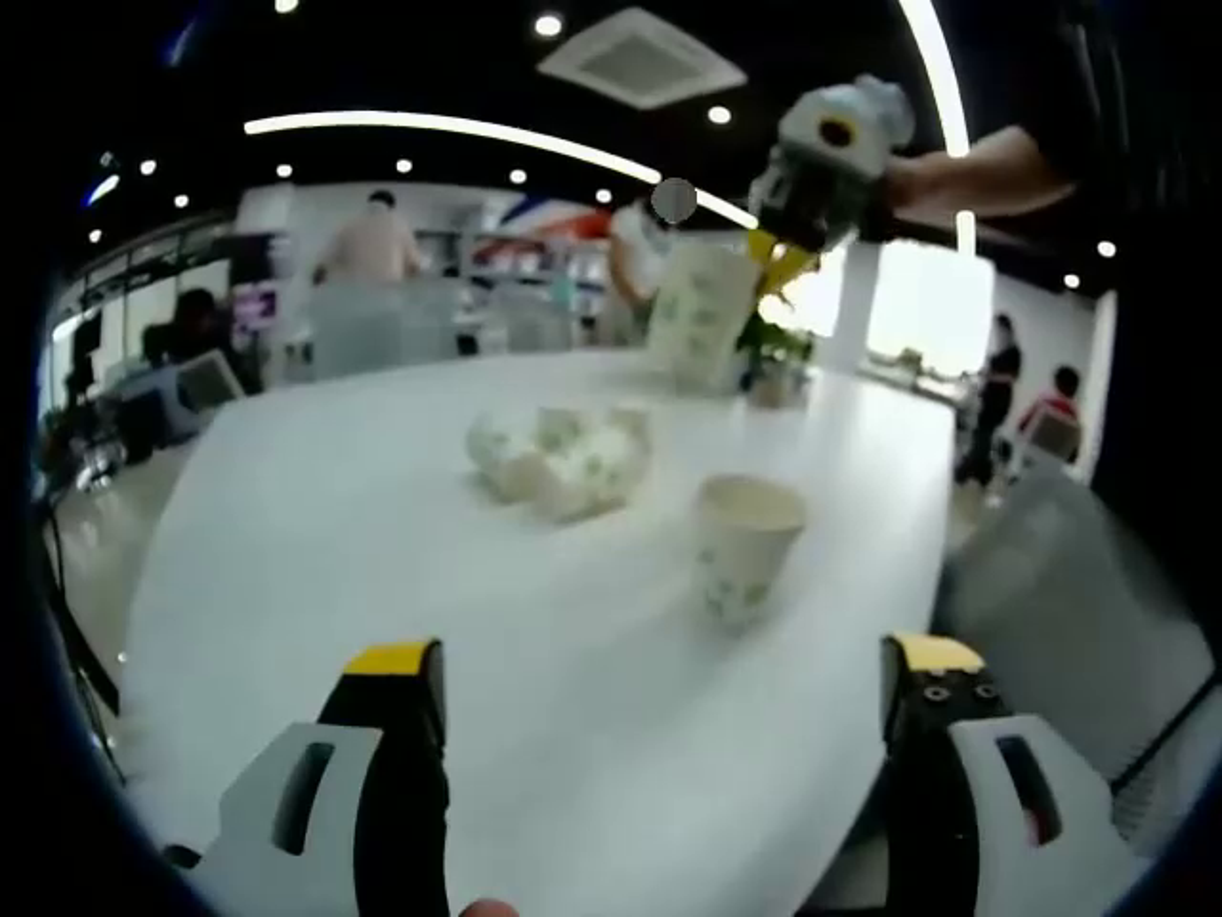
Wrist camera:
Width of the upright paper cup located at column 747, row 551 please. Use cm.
5.5 cm.
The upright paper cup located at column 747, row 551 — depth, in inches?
8.9 in.
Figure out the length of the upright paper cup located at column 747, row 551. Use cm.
10.1 cm.
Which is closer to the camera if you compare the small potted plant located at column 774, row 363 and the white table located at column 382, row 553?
The white table.
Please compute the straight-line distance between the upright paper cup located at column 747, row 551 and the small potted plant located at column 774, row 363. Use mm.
737 mm.
